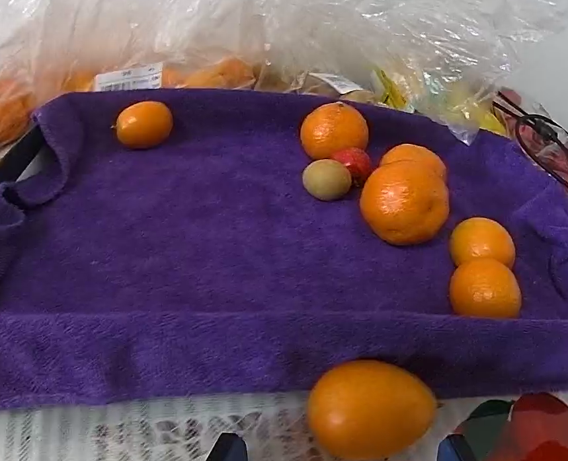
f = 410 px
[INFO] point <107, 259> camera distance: 173 mm.
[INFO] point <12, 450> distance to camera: 102 mm.
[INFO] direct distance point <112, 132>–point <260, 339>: 208 mm.
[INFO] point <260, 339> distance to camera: 113 mm.
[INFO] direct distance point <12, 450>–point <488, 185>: 314 mm.
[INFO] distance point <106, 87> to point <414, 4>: 213 mm.
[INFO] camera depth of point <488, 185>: 271 mm.
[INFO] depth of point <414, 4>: 211 mm.
